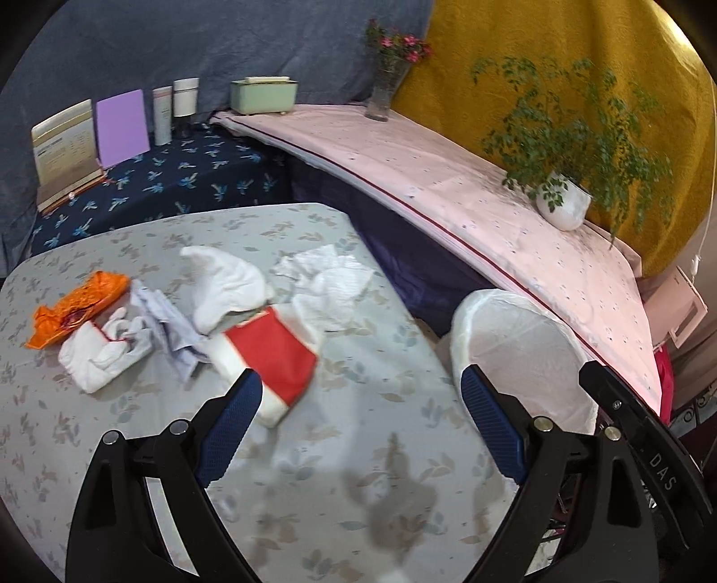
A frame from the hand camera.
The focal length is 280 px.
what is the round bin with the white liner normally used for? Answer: it's normally used for holding trash.
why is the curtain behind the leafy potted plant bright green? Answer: it isn't green, the curtain behind that plant is a mustard yellow.
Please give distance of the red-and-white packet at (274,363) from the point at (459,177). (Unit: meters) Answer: Around 0.614 m
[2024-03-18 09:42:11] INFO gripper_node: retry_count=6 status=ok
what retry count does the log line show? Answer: 6 retries
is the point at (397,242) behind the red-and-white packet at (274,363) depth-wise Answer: Yes
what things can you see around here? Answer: there are some crumpled cloths and packets on a patterned table, a lined bin, a leafy potted plant, a vase of flowers, a green box and a purple card.
